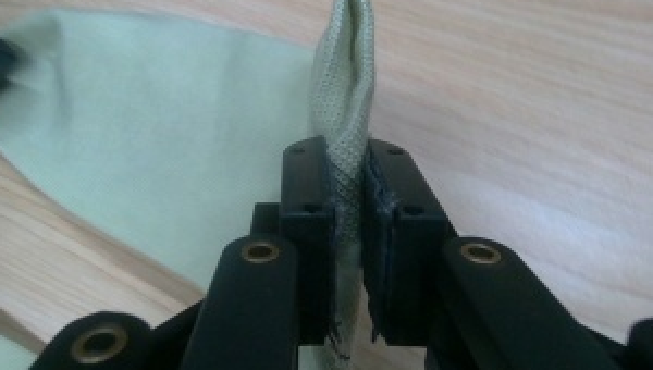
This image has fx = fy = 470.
- For this photo, is point (510,244) or point (399,177) closer to the camera?
Options: point (399,177) | point (510,244)
- point (399,177)
- For this photo, is point (636,103) or point (181,101) closer to the camera?
Options: point (181,101) | point (636,103)
- point (181,101)
- For this photo, is point (614,66) or point (349,260) closer to the camera?
Options: point (614,66) | point (349,260)
- point (349,260)
- Depth estimate for point (473,77), please.
Options: 17.9 centimetres | 81.0 centimetres | 38.0 centimetres | 8.4 centimetres
- 17.9 centimetres
- Please estimate how far point (349,260) lies from point (181,101).
Options: 4.5 centimetres | 8.5 centimetres
- 8.5 centimetres
- Distance of point (636,103) relative to point (614,66)?
- 1.6 centimetres.
